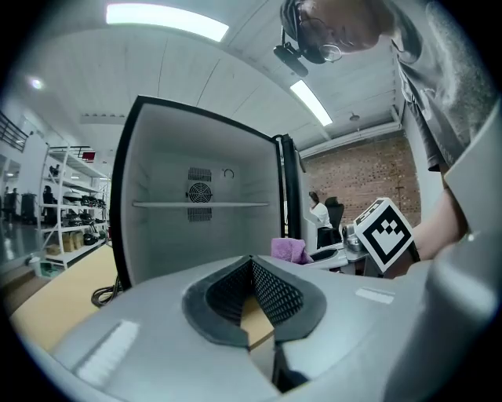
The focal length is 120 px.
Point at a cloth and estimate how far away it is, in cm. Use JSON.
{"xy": [288, 250], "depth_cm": 18.8}
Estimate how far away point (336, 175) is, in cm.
262.1
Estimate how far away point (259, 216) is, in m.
0.419
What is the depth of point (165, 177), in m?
0.344
